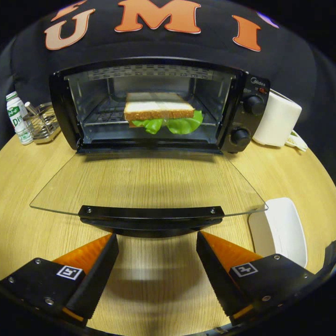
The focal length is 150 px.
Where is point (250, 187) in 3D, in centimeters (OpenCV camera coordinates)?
(14.6, 3.7, 23.8)

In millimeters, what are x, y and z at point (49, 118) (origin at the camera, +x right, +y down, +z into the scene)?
(-372, -189, 357)

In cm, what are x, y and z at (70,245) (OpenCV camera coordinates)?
(-12.7, 11.7, 14.7)

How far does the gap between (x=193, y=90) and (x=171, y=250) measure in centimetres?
42.6

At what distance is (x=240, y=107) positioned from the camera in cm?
19.9

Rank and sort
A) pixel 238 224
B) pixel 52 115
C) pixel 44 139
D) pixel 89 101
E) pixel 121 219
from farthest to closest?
pixel 52 115
pixel 44 139
pixel 89 101
pixel 238 224
pixel 121 219

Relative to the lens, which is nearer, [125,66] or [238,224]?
[125,66]

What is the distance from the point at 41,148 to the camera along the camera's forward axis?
271 mm

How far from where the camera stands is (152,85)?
0.35m

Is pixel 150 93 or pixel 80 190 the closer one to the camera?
pixel 80 190

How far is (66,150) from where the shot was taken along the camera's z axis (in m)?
0.27

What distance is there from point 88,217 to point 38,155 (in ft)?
0.84

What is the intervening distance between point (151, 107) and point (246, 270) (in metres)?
0.23

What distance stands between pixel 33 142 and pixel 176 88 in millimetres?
432

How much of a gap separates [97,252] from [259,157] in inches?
13.70

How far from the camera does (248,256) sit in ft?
0.28

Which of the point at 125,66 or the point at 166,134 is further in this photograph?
the point at 166,134

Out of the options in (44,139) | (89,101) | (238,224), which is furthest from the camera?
(44,139)

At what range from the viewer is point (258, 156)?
0.30 meters

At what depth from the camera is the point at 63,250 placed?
0.14 meters

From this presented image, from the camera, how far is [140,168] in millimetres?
246

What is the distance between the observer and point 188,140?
26.2 cm

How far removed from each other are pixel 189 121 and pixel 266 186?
194 millimetres
